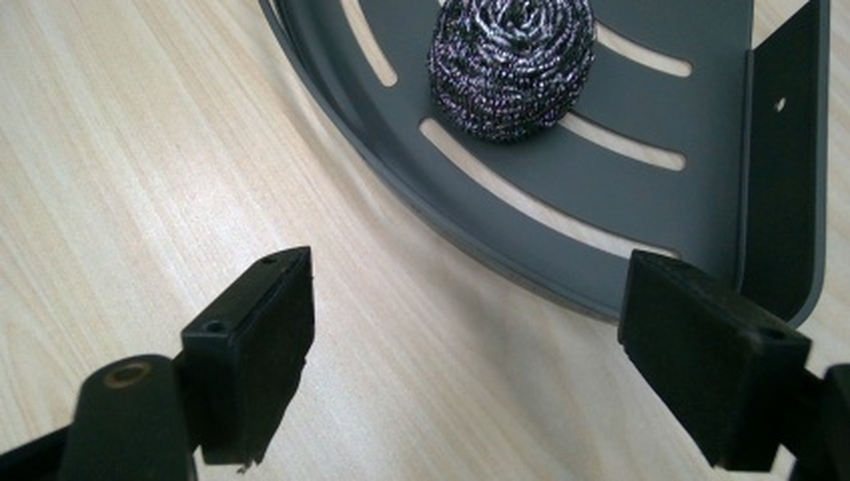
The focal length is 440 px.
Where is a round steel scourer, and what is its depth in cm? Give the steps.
Pixel: (512, 47)
Endpoints: (430, 71), (588, 71)
Size in pixels = 588 − 430 = 158 px
Real size ≈ 5.6 cm
Distance from the camera = focal length × real size ÷ size in pixels = 440 × 5.6 ÷ 158 = 15.6 cm
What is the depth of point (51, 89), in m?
0.20
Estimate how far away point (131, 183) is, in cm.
19.3
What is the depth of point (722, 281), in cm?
17.0
